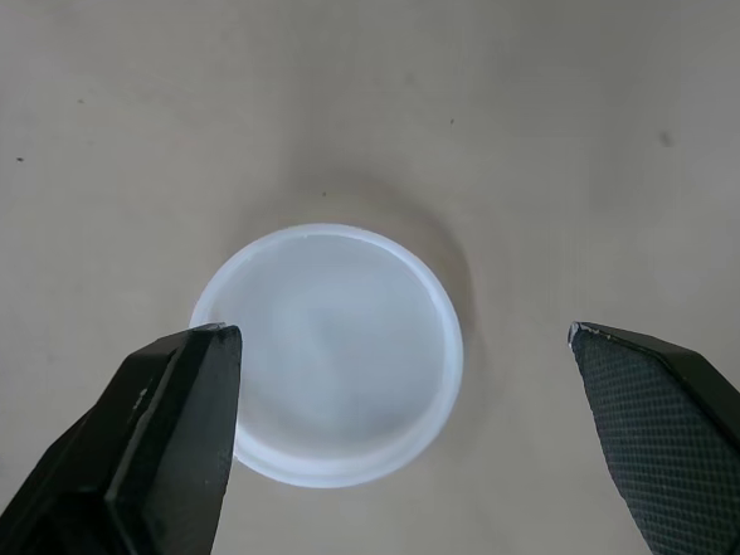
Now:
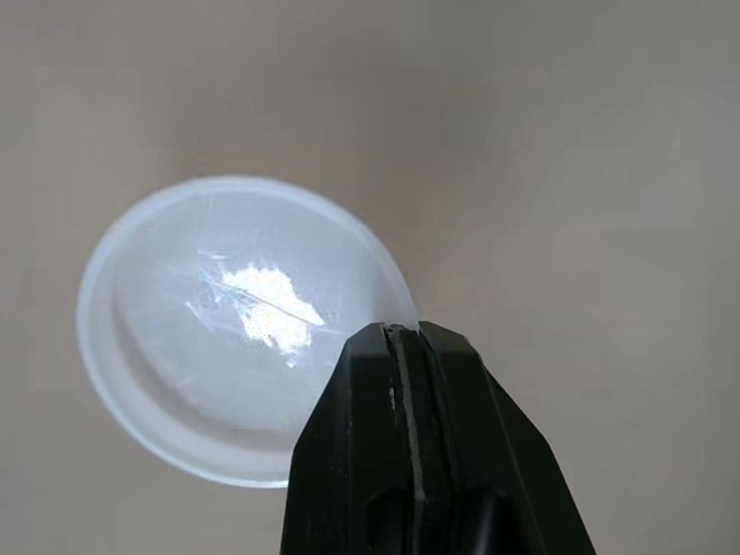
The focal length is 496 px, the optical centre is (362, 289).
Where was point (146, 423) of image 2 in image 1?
hidden
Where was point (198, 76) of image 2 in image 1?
[278, 9]
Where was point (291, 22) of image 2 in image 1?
out of view
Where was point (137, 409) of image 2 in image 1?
hidden
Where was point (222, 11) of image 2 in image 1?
out of view
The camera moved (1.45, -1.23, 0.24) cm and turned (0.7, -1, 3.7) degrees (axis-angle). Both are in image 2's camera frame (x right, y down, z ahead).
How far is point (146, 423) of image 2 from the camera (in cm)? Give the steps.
Match in image 1: hidden, so can't triangulate
Depth by eye ≈ 10.8 cm
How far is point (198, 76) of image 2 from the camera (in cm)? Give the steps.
Match in image 1: (278, 9)
Lens distortion: small
With the camera's turn undone = (278, 9) rotated by (-0.7, 1, -3.7) degrees = (270, 23)
Disparity in x = 270 - 198 = 72 px
Pixels from centre = 270 - 362 = -92 px
Depth = (focal length * move right - pixels from centre * move ahead) / disparity = (496 * 1.45 - (-92) * 0.24) / 72 = (719.2 - (-22.08)) / 72 = 741.28 / 72 = 10.3 cm
